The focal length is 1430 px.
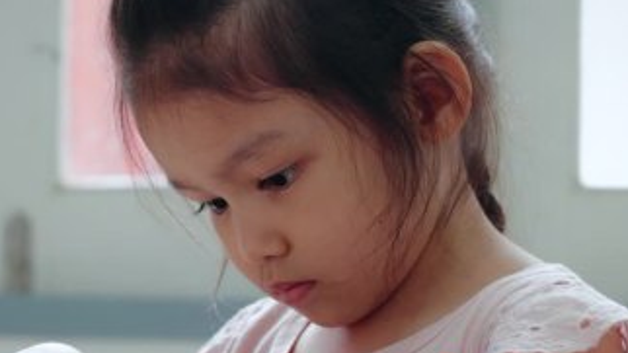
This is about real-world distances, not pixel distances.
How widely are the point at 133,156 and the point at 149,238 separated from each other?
1.75 feet

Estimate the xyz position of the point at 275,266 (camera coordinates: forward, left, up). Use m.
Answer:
(0.75, 0.02, -0.05)

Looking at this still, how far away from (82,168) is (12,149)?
8 centimetres

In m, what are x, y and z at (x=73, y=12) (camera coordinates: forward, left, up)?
(1.50, 0.25, 0.17)

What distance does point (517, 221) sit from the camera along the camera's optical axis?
1.37 metres

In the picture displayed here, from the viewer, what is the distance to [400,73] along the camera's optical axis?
0.78m

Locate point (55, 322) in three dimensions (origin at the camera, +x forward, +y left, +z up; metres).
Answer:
(1.41, 0.26, -0.15)

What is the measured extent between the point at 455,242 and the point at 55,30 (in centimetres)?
76

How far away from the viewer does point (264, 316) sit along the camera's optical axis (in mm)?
982

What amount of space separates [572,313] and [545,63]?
730mm

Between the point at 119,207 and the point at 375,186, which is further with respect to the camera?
the point at 119,207

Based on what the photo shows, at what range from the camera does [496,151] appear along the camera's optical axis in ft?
2.94

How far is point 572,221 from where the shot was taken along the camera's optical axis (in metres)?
1.37

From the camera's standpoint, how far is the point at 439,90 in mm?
797

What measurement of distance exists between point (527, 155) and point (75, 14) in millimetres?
497

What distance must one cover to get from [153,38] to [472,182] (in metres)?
0.21

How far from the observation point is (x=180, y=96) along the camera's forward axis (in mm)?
742

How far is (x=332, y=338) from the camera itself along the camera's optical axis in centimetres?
87

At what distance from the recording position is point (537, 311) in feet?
2.28

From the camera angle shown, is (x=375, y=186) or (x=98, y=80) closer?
(x=375, y=186)

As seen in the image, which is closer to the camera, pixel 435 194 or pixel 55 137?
pixel 435 194
